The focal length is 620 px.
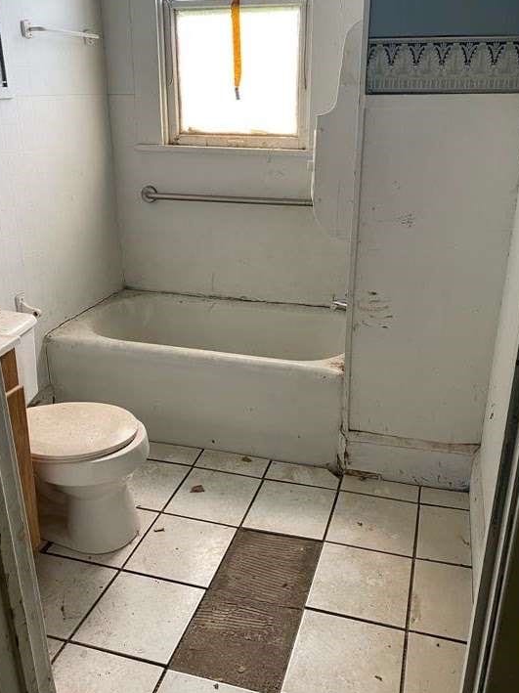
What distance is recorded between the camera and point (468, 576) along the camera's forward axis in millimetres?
1858

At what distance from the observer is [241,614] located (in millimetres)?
1727

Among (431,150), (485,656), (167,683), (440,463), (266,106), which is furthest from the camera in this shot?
(266,106)

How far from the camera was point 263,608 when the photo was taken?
5.74ft

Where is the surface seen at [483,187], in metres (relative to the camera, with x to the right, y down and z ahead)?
(0.69, -0.49, 1.89)

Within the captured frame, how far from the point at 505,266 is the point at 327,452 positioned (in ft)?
3.03

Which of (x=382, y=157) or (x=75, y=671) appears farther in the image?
(x=382, y=157)

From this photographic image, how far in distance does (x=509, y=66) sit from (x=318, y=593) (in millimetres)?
1610

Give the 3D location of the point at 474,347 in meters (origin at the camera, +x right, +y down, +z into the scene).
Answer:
(0.72, 0.00, 2.07)

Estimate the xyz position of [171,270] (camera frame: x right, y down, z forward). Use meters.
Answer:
(-0.43, -0.38, 3.04)

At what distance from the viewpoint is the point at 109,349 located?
2462 mm

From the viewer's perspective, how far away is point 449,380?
2.14 m

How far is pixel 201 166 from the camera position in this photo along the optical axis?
2806 mm

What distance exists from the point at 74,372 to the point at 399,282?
4.44 ft

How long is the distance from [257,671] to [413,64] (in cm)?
172

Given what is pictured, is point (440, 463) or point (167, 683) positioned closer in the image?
point (167, 683)

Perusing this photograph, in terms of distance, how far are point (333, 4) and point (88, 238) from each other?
1426 mm

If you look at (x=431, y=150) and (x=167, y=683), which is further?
(x=431, y=150)

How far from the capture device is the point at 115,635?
1.66m

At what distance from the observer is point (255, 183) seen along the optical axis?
2765 mm

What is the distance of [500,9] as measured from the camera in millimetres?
1711

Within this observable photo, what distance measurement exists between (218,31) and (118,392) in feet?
5.26

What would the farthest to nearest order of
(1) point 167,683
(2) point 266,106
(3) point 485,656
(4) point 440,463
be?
(2) point 266,106 → (4) point 440,463 → (1) point 167,683 → (3) point 485,656
